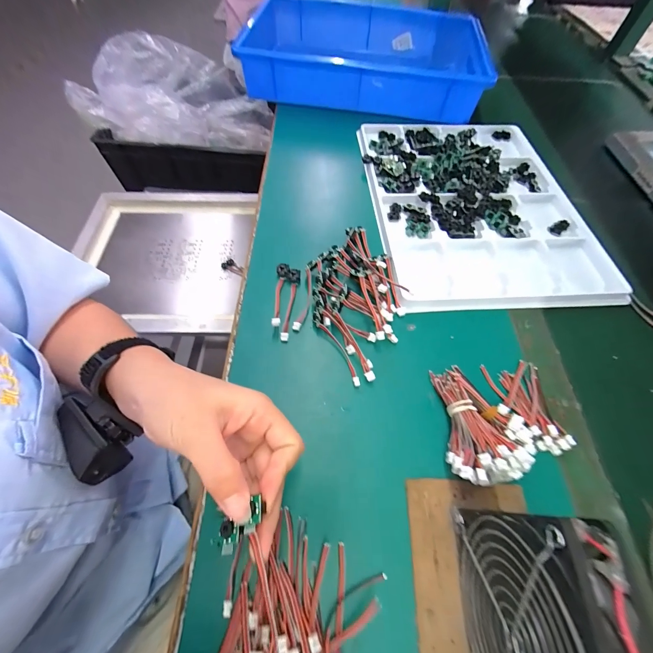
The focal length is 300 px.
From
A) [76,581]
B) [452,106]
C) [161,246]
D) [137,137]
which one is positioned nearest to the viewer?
[76,581]

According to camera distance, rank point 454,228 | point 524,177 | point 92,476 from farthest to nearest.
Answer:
point 524,177, point 454,228, point 92,476

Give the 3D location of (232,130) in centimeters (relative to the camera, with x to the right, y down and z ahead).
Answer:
(-30.8, -64.1, 97.7)

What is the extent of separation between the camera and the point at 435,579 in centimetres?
22.0

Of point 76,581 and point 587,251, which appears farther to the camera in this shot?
point 587,251

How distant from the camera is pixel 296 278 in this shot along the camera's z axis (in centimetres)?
34.3

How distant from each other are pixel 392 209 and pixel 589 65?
0.97m

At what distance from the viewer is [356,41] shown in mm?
727

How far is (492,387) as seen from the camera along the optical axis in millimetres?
298

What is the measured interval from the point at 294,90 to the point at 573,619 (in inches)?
27.82

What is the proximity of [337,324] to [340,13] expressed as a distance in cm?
75.5

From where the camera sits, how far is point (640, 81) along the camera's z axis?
0.69 metres

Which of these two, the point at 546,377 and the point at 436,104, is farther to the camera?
the point at 436,104

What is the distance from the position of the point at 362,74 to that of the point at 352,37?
0.37m

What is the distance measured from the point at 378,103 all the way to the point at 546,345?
0.49 metres

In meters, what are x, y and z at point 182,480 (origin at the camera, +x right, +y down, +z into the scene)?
(-0.175, 0.188, 0.364)

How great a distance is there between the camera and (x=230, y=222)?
778 mm

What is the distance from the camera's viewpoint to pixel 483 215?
0.41 metres

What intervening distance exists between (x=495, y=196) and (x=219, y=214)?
2.140ft

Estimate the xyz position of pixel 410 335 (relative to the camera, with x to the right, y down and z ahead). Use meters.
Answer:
(0.091, 0.009, 0.324)

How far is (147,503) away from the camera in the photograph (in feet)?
1.05

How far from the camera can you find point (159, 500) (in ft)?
1.09

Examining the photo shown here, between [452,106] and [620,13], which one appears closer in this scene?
[452,106]
